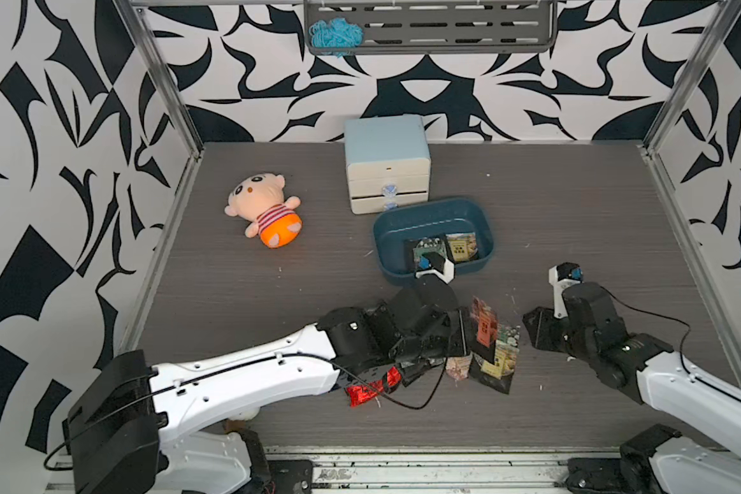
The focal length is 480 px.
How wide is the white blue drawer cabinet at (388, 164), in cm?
16.6
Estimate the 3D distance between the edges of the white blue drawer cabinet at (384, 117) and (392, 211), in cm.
20.5
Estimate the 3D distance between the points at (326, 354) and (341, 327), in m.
0.039
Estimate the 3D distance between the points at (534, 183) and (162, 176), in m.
0.895
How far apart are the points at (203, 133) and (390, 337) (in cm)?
89.1
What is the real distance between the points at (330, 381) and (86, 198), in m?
0.637
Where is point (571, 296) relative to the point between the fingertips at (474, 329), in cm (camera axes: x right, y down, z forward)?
13.0, -6.4, -5.7
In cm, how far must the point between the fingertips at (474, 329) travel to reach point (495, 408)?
18.7
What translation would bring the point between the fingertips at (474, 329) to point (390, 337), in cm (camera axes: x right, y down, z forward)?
-12.6, -4.2, -18.1
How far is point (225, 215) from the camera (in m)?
1.027
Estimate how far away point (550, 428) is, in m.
0.814
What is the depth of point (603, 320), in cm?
67.3
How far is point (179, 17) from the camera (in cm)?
99.4
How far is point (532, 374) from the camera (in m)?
0.869
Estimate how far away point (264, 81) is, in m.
1.131
